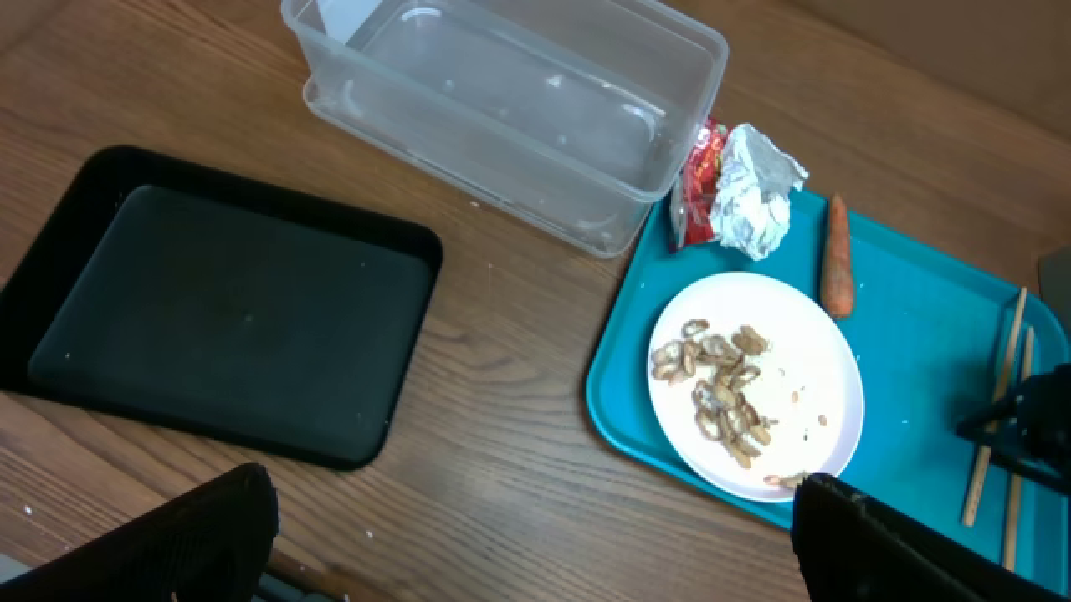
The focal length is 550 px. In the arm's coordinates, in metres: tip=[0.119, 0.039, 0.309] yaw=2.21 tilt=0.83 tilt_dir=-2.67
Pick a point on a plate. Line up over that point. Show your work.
Plate: pixel (805, 392)
Going straight down, the gripper lands at: (452, 500)
Gap right in the picture ≈ 0.284 m
Gap up in the picture ≈ 0.087 m
Picture right, in the arm's axes = (cos(yaw), sin(yaw)) = (cos(2.21), sin(2.21)) = (-0.597, 0.803)
Picture up, in the arm's axes = (-sin(yaw), cos(yaw)) = (-0.803, -0.597)
Move = gap right * picture right + gap up * picture up = 0.284 * (-0.597, 0.803) + 0.087 * (-0.803, -0.597) = (-0.239, 0.176) m
Target = tip + move = (0.119, 0.039) + (-0.239, 0.176) = (-0.120, 0.215) m
Distance to move = sqrt((-0.239)^2 + 0.176^2) = 0.297 m
Lined up before moving (within 0.02 m)? 0.297 >= 0.02, so no
